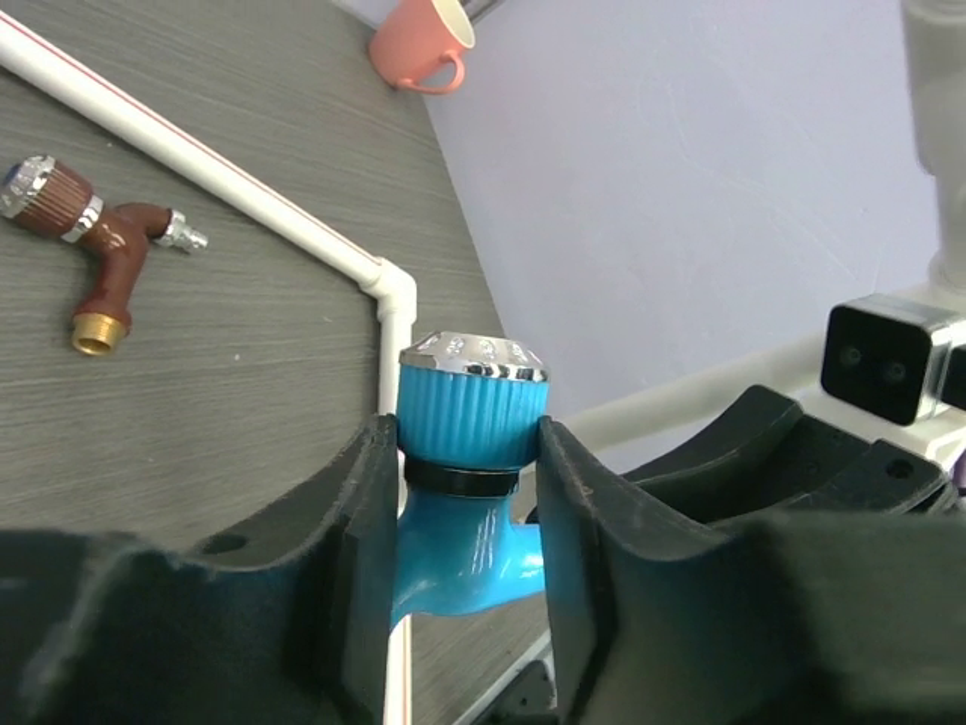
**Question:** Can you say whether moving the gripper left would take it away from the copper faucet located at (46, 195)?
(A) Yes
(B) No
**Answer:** B

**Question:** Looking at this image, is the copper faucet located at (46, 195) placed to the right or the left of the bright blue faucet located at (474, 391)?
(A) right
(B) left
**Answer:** B

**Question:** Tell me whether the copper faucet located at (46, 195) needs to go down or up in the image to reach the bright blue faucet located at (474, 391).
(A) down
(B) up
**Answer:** A

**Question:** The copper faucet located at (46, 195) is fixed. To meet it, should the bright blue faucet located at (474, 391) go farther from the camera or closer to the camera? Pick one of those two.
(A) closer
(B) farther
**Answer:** B

